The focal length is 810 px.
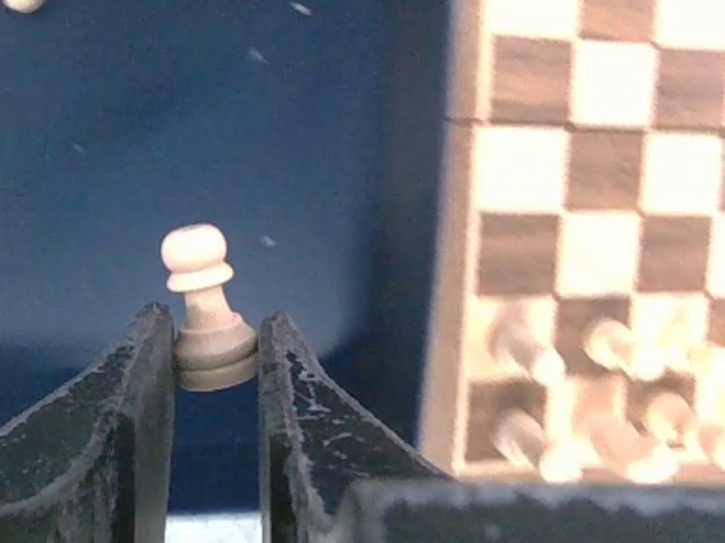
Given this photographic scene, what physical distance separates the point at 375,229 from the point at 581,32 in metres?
0.096

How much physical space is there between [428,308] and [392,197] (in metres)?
0.047

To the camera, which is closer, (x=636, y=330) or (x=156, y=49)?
(x=156, y=49)

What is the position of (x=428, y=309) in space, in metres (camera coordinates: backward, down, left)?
(-0.248, 0.011, -0.019)

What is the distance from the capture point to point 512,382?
0.968 feet

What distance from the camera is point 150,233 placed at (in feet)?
0.879

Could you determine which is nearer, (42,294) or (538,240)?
(42,294)

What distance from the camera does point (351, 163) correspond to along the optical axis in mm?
284

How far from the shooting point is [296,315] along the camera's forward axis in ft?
0.944

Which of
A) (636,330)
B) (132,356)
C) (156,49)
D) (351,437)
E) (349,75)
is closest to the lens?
(351,437)

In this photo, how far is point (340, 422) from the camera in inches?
3.62

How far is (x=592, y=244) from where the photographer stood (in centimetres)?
29.5

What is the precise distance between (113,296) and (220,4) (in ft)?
0.344

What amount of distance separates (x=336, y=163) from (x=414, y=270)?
5.1 centimetres

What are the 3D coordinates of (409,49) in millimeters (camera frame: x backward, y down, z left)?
(-261, -72, -14)

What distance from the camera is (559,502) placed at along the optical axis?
0.117 ft

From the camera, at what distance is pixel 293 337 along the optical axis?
12.4 cm

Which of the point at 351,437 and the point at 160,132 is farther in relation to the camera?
the point at 160,132

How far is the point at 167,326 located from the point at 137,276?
0.147 m

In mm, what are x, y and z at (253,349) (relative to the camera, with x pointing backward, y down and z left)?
(-133, 13, 18)

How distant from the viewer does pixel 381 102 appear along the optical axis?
281mm

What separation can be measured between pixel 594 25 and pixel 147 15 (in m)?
0.150

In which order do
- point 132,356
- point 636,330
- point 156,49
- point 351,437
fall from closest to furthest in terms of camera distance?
point 351,437
point 132,356
point 156,49
point 636,330
